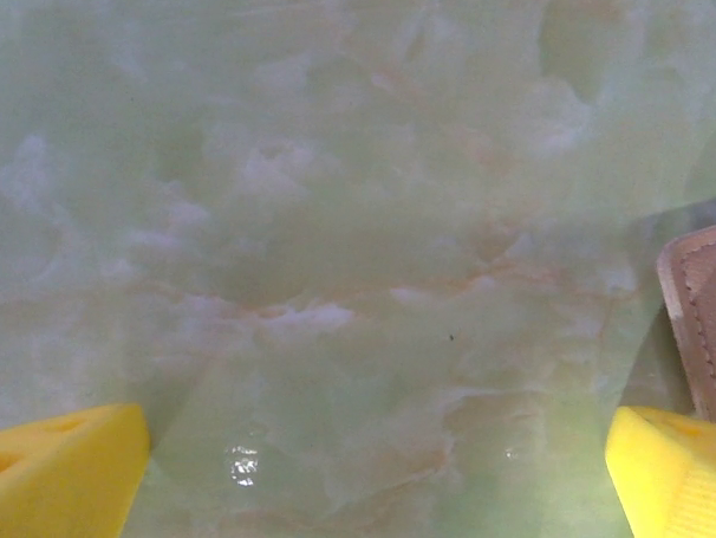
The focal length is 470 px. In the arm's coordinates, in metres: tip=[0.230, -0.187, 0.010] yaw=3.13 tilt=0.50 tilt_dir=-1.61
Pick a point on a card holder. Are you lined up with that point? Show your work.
Card holder: at (703, 266)
Spot straight below the gripper: (376, 399)
Gap right in the picture ≈ 0.065 m
Gap up in the picture ≈ 0.028 m
Picture right, in the arm's axes = (cos(yaw), sin(yaw)) = (cos(3.13), sin(3.13)) = (-1.000, 0.012)
Picture up, in the arm's axes = (-sin(yaw), cos(yaw)) = (-0.012, -1.000)
Move = gap right × picture right + gap up × picture up = 0.065 × (-1.000, 0.012) + 0.028 × (-0.012, -1.000) = (-0.065, -0.027) m
Goal = tip + move = (0.230, -0.187) + (-0.065, -0.027) = (0.165, -0.214) m
Distance to move = √((-0.065)² + (-0.027)²) = 0.070 m
Lined up (within 0.02 m)? 0.070 ≥ 0.02, so no
